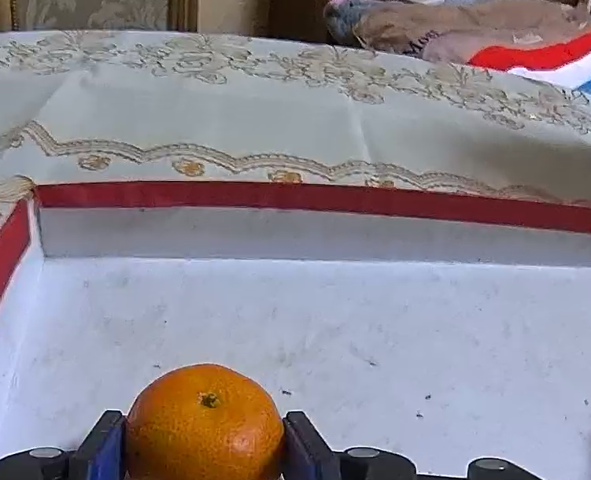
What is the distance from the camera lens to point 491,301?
25.0 centimetres

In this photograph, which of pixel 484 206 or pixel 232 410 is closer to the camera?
pixel 232 410

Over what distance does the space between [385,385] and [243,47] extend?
391 mm

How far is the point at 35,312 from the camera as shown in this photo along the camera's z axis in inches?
8.02

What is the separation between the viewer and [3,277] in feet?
0.614

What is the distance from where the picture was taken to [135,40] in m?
0.508

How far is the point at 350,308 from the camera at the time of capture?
0.233 metres

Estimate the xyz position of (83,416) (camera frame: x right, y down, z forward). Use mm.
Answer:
(-66, 56, 172)

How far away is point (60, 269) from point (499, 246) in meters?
0.196

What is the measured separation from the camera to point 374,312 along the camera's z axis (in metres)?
0.234

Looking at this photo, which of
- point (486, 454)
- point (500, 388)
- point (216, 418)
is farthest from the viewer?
point (500, 388)

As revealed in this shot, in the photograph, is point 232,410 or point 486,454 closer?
point 232,410

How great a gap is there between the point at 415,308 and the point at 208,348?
0.288 feet

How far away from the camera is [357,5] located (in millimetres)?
1067

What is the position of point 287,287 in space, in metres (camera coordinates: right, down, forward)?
(-0.003, 0.019, 0.238)

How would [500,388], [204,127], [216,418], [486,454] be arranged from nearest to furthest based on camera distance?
[216,418] → [486,454] → [500,388] → [204,127]

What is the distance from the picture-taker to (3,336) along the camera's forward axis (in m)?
0.180

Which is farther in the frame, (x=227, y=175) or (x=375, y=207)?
(x=227, y=175)

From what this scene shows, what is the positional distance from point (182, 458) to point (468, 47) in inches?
39.60

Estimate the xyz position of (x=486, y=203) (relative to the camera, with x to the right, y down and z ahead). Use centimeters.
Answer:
(8.7, -1.7, 25.9)

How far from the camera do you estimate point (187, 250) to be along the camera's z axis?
0.788 ft

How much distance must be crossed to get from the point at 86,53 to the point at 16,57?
0.062 metres

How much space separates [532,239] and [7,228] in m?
0.231
